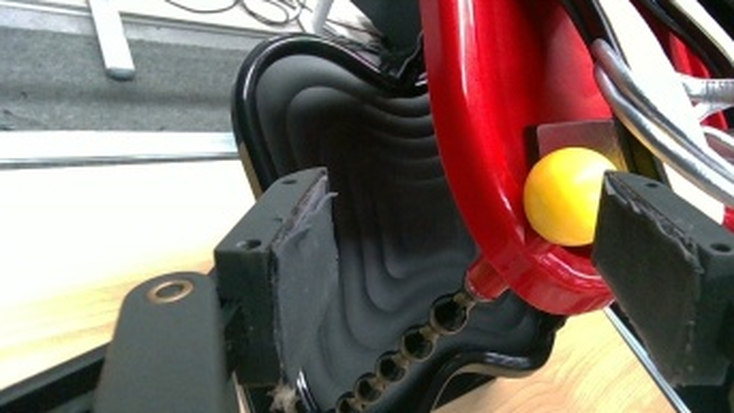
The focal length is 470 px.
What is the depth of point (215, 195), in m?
0.483
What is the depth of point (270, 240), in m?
0.075
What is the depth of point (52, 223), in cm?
38.5
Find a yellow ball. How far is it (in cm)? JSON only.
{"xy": [563, 182], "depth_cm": 14.4}
